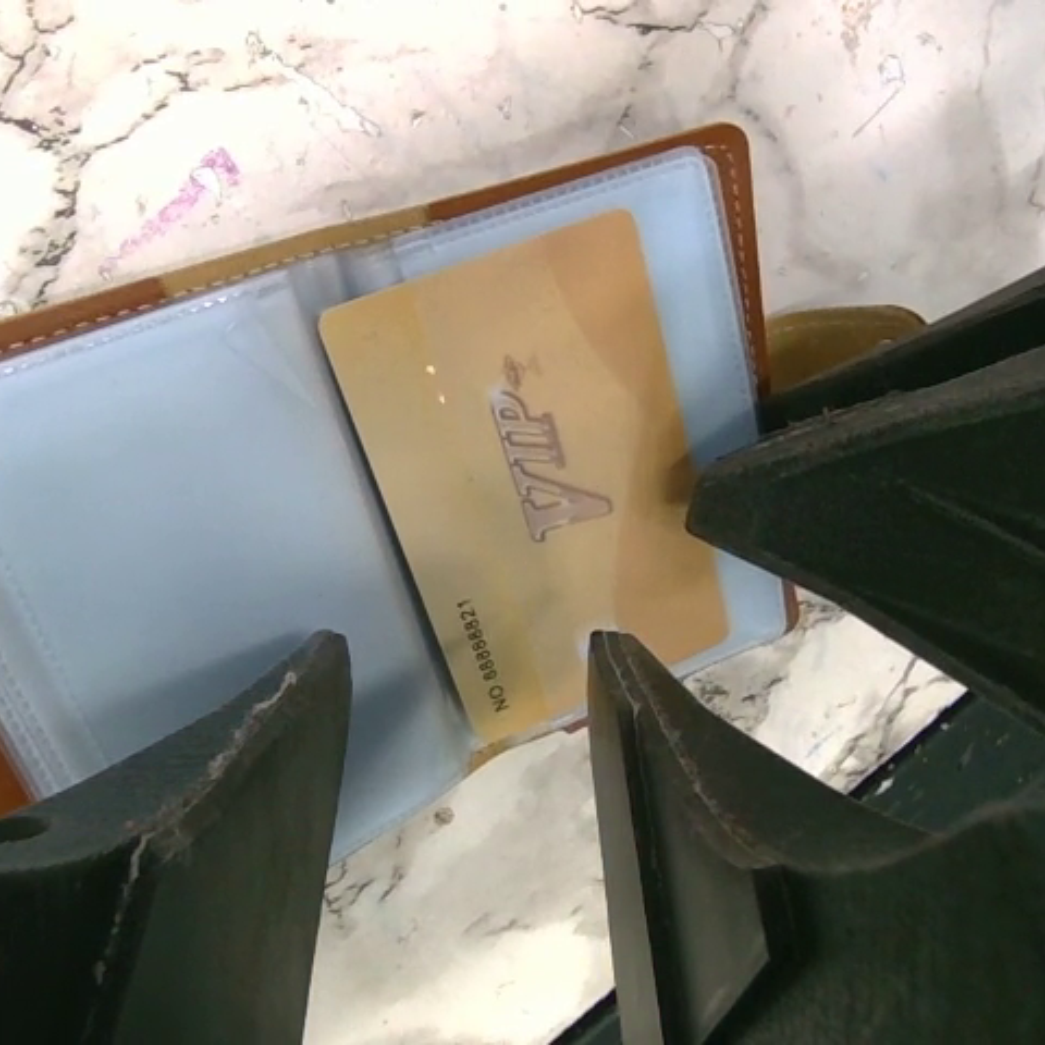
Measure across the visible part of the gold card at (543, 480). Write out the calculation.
Physical span ≈ 5.3 cm
Edge pixels: (397, 532), (685, 431)
Apparent span = √((685 − 397)² + (532 − 431)²) = 305 px
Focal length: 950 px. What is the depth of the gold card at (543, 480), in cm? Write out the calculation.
Depth = focal length × physical span / apparent span = 950 × 5.3 / 305 = 16.5 cm
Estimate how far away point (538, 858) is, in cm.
20.2
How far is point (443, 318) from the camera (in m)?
0.15
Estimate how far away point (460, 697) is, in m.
0.17
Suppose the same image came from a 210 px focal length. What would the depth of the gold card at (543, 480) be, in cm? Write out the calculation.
Depth = focal length × physical span / apparent span = 210 × 5.3 / 305 = 3.6 cm
